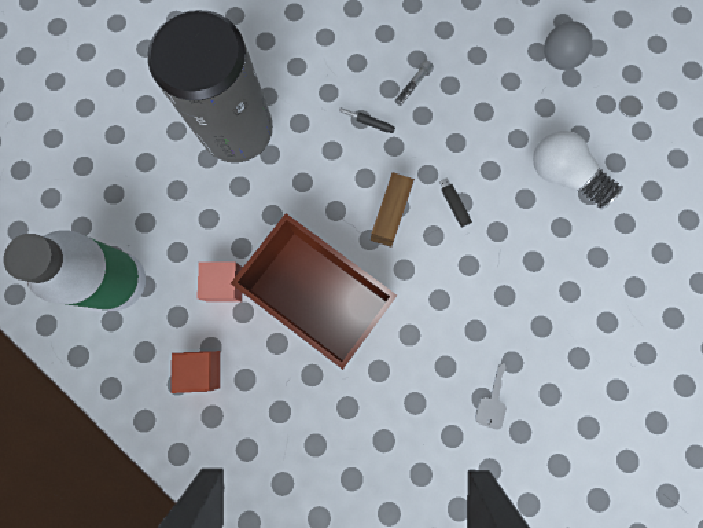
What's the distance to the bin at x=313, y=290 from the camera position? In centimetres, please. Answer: About 42.3 centimetres from the camera.
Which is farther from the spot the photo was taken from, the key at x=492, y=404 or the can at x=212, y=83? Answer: The key, I'd say.
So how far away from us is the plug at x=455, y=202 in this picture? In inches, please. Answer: About 17.0 inches.
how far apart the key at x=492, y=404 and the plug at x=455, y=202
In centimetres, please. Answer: Estimated: 17.2 centimetres.
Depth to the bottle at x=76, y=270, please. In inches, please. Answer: About 13.2 inches from the camera.
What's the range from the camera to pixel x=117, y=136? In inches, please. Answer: Approximately 17.7 inches.
